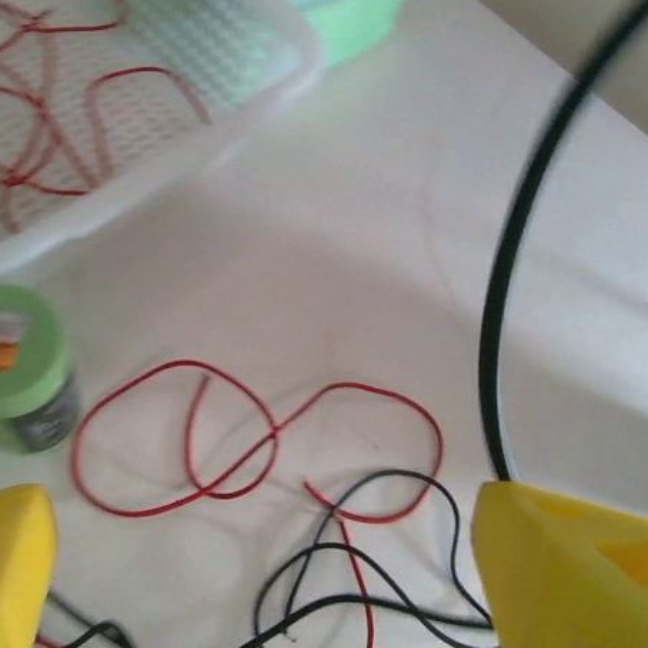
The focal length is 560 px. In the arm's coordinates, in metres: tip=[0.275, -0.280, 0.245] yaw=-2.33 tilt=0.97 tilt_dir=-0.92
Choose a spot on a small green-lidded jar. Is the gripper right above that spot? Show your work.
Small green-lidded jar: pixel (10, 363)
Spot straight below the gripper: (168, 579)
Gap right in the image ≈ -0.072 m
Gap up in the image ≈ 0.069 m
Image right, in the arm's axes = (cos(yaw), sin(yaw)) = (cos(-2.33), sin(-2.33)) = (-0.688, -0.725)
Image up, in the arm's axes = (-sin(yaw), cos(yaw)) = (0.725, -0.688)
Move = gap right × image right + gap up × image up = -0.072 × (-0.688, -0.725) + 0.069 × (0.725, -0.688) = (0.100, 0.005) m
New position = tip + move = (0.275, -0.280) + (0.100, 0.005) = (0.375, -0.275) m
Length of the move = √(0.100² + 0.005²) = 0.100 m
Lined up (within 0.02 m)? 0.100 ≥ 0.02, so no
